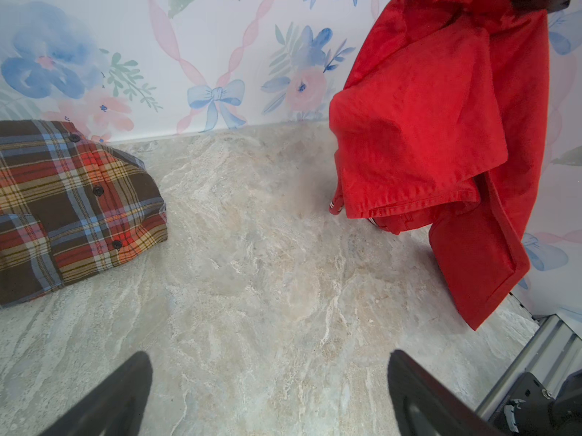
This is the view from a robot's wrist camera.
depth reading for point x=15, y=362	10.4 in
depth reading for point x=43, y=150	11.4 in
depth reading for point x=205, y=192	19.4 in
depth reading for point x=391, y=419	14.5 in
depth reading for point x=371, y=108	12.2 in
